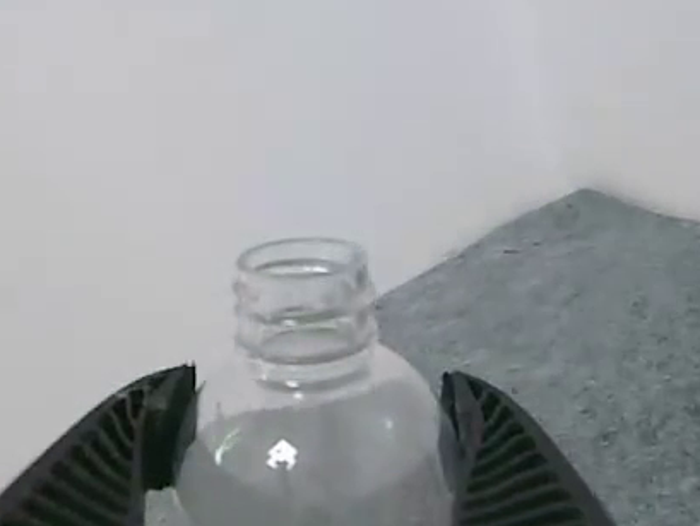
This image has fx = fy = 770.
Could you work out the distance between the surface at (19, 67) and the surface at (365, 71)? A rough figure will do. The surface at (19, 67) and the surface at (365, 71) are 23 cm apart.
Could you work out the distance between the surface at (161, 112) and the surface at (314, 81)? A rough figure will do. The surface at (161, 112) and the surface at (314, 81) are 11 cm apart.
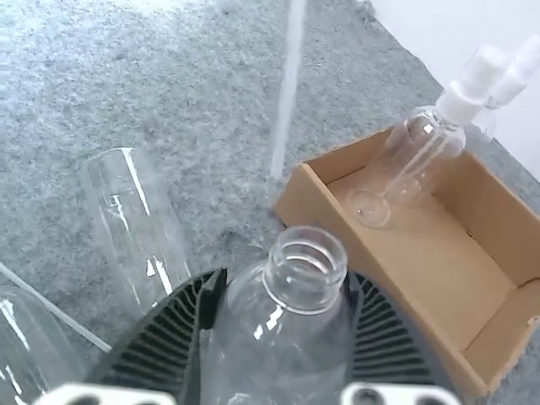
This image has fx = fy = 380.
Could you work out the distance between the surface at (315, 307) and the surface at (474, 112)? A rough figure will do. The surface at (315, 307) and the surface at (474, 112) are 16 cm apart.
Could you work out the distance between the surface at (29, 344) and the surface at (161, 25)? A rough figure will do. The surface at (29, 344) and the surface at (161, 25) are 29 cm apart.
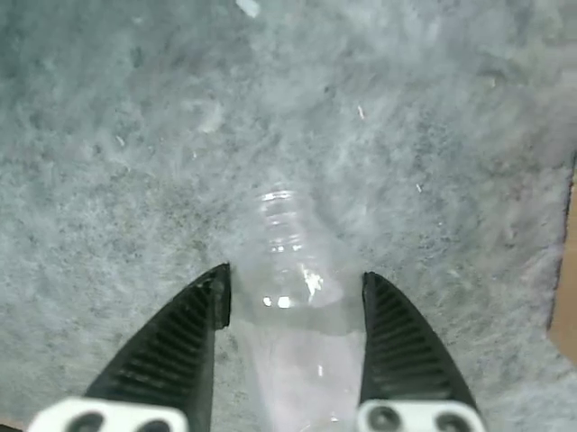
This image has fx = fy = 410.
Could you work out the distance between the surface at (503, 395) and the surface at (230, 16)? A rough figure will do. The surface at (503, 395) and the surface at (230, 16) are 18 cm apart.
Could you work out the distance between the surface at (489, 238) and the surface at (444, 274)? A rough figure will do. The surface at (489, 238) and the surface at (444, 274) are 2 cm apart.
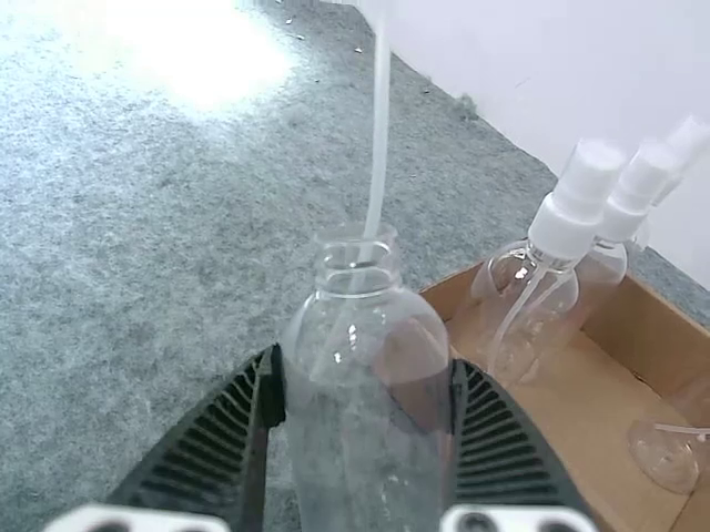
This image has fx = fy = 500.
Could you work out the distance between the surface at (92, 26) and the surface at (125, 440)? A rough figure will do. The surface at (92, 26) and the surface at (125, 440) are 41 cm apart.
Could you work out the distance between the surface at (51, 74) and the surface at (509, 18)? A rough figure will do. The surface at (51, 74) and the surface at (509, 18) are 40 cm apart.
